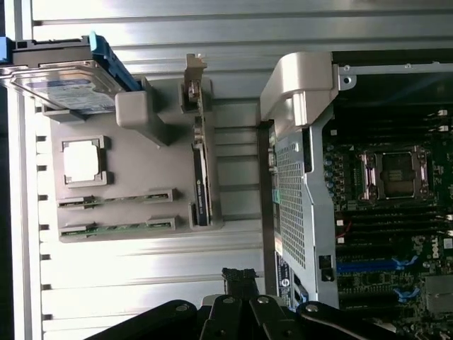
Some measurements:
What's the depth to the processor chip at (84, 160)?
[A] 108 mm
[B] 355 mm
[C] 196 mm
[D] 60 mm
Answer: [B]
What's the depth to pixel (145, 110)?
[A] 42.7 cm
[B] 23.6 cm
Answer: [B]
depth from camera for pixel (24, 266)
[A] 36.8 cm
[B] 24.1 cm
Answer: [A]
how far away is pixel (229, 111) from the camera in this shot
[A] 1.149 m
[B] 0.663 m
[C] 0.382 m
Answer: [C]
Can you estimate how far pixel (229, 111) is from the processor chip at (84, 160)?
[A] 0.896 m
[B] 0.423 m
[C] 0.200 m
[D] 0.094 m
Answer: [C]
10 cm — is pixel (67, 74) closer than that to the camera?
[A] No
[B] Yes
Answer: [A]
